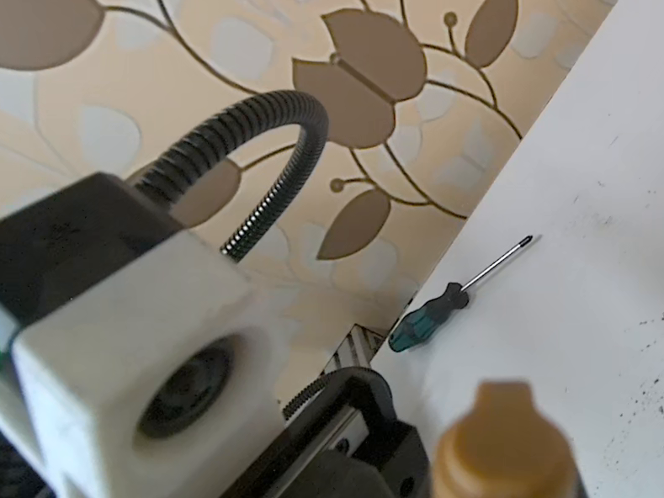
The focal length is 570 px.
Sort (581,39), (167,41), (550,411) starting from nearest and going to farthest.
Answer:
(550,411) < (167,41) < (581,39)

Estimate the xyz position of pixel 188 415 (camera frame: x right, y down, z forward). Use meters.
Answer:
(-0.022, 0.026, 0.111)

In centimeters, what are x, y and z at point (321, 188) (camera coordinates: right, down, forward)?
(-0.6, -7.1, 71.4)

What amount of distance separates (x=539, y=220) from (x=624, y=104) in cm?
14.0

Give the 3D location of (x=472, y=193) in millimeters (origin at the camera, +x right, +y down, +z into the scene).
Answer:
(190, -70, 742)

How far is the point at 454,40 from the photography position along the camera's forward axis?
656mm

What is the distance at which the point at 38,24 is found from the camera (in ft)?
2.009

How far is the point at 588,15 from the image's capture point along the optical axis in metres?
0.659

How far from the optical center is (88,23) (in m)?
0.615

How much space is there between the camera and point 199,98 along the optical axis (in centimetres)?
65.4

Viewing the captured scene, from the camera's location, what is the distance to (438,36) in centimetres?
65.1

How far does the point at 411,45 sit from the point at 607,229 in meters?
0.325

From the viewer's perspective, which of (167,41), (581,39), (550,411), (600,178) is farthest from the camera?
(581,39)

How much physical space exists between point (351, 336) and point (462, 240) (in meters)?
0.213

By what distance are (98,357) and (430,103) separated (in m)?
0.634

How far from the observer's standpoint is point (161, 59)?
634 millimetres

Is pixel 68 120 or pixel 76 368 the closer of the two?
pixel 76 368

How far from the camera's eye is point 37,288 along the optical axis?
10.6cm

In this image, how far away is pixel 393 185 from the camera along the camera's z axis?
2.370 ft

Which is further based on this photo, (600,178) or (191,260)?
(600,178)

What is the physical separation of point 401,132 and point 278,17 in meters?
0.187

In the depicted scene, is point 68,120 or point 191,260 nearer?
point 191,260

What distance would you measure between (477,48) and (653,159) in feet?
0.965
